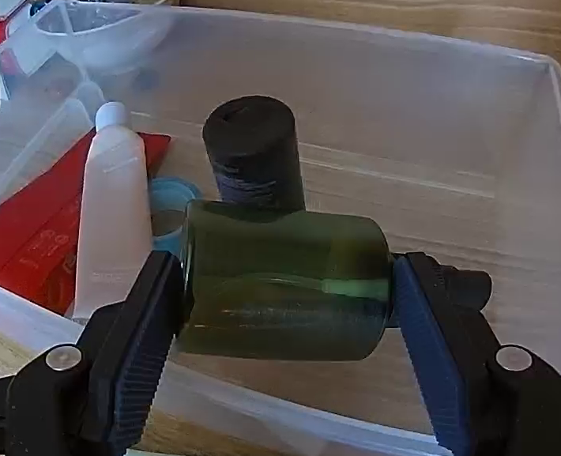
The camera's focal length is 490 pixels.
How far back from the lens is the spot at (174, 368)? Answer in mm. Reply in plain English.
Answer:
The distance from the camera to the spot at (174, 368) is 110 millimetres.
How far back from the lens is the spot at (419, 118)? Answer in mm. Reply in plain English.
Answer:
The distance from the camera to the spot at (419, 118) is 217 millimetres.
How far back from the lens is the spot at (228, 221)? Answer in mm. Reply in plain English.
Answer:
The distance from the camera to the spot at (228, 221) is 116 millimetres.
